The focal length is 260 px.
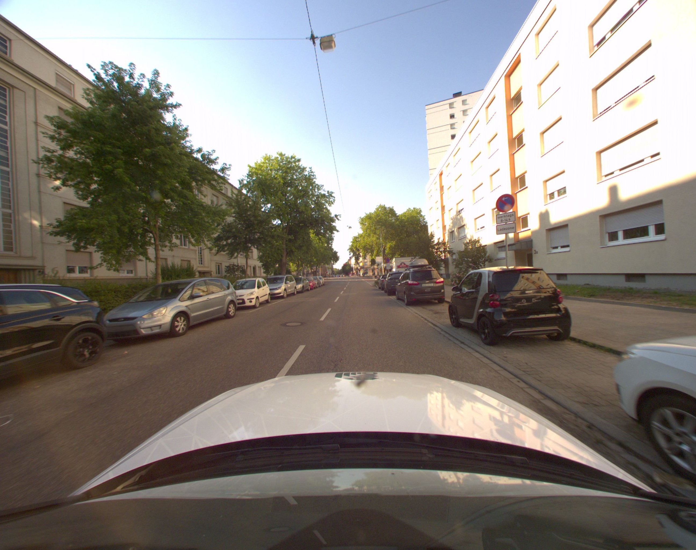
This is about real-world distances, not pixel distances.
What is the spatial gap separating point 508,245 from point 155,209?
20135mm

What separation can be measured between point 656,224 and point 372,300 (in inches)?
467

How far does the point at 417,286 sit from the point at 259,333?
23.6ft

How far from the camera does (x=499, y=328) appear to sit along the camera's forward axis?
197 inches

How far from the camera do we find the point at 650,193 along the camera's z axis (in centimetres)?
933

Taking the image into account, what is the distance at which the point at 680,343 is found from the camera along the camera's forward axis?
195 cm

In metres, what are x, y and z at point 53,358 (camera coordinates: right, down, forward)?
(-5.07, 1.42, 4.40)

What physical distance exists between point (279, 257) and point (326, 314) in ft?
88.2

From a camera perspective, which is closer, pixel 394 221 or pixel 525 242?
pixel 525 242

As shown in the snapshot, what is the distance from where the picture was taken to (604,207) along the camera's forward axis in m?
11.2

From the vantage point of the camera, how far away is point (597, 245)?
11.6 meters

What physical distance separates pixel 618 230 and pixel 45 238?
97.1 feet

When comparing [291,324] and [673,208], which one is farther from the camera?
[673,208]

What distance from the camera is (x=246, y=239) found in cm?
2329

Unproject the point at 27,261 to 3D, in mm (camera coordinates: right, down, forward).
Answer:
(-18230, -672, 14602)

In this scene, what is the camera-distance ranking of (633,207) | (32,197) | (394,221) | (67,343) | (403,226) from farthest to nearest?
(403,226), (394,221), (32,197), (633,207), (67,343)

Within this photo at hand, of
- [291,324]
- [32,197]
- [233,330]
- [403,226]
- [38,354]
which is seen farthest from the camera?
[403,226]

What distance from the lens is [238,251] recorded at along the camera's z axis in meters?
22.1

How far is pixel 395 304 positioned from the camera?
41.3 ft

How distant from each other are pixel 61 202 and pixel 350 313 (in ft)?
66.0

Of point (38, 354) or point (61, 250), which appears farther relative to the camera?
point (61, 250)

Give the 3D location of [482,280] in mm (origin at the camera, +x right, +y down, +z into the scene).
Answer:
(2751, 139, 5530)

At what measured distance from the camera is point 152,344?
6364 millimetres
